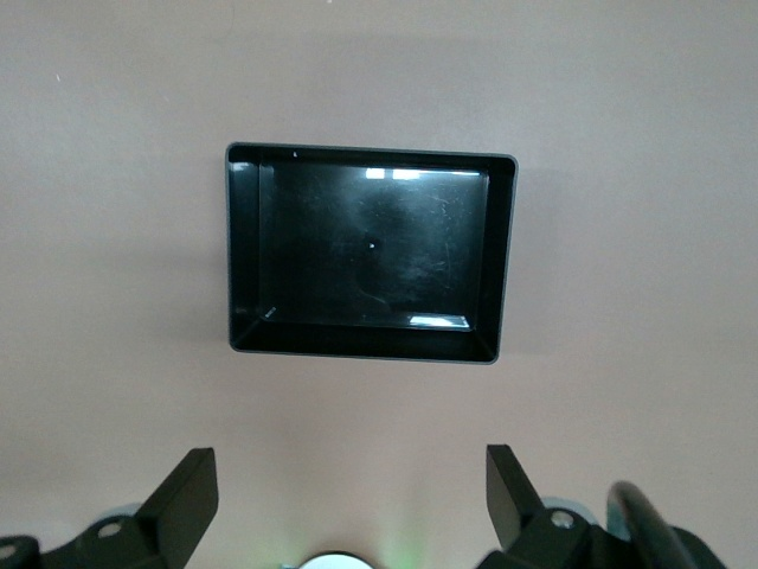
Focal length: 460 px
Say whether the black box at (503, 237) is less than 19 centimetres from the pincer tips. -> no
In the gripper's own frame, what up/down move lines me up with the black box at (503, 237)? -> up 7.3 centimetres
